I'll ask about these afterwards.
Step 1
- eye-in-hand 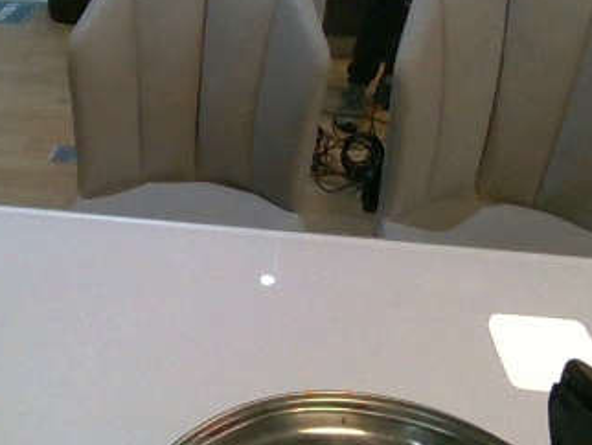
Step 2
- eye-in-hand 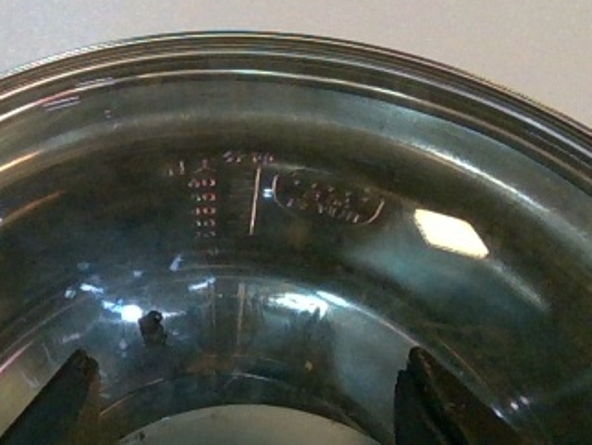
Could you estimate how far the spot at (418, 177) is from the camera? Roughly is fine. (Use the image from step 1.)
About 1.4 m from the camera.
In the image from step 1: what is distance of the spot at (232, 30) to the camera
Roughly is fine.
It's about 1.4 m away.
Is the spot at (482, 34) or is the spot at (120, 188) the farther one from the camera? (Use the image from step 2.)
The spot at (482, 34), by depth.
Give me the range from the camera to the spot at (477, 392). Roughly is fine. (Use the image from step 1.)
Around 0.6 m.
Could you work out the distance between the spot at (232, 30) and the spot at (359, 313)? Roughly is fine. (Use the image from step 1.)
It comes to 0.8 m.
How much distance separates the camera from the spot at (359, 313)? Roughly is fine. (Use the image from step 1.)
That's 0.7 m.
